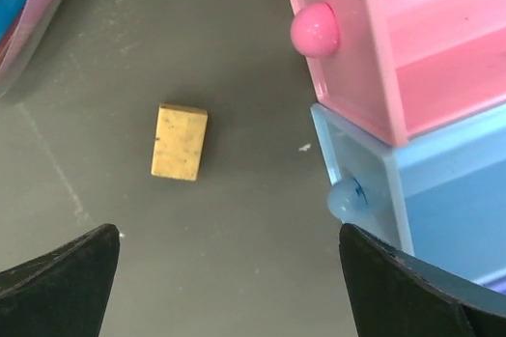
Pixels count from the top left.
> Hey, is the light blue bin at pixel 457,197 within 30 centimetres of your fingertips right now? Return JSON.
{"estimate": true}
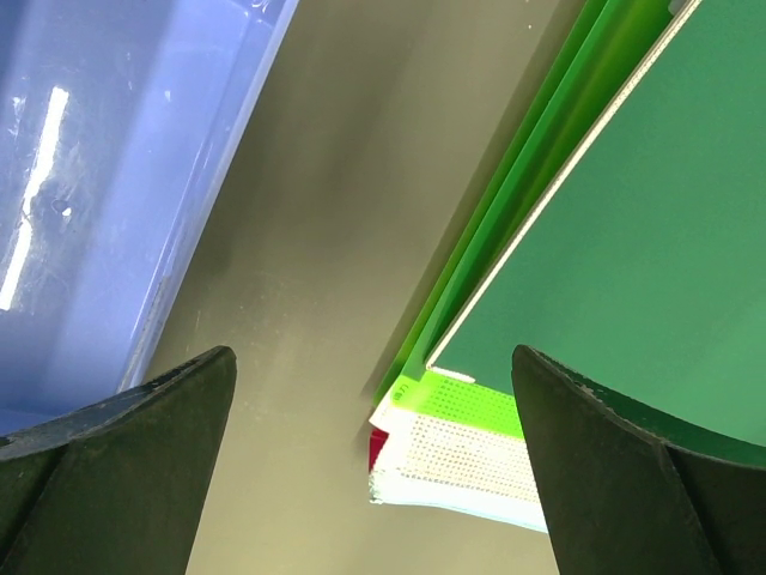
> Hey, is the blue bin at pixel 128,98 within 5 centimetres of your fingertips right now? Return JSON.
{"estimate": false}
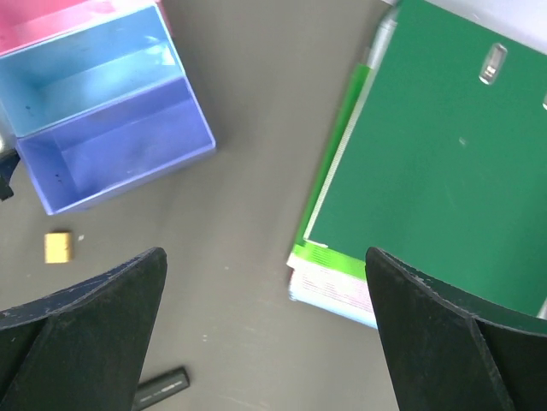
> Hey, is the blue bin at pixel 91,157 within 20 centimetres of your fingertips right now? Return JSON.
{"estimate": false}
